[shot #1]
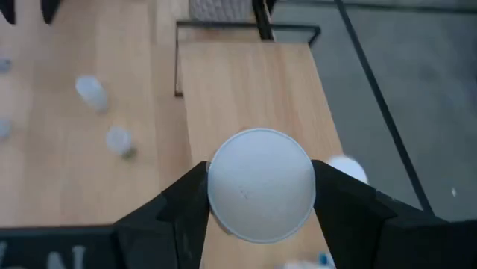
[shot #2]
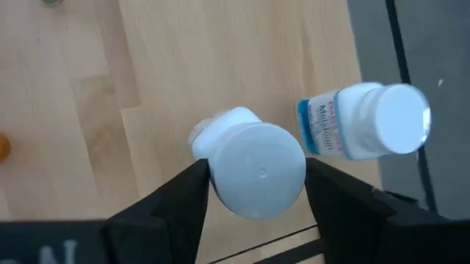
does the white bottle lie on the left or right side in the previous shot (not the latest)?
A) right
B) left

B

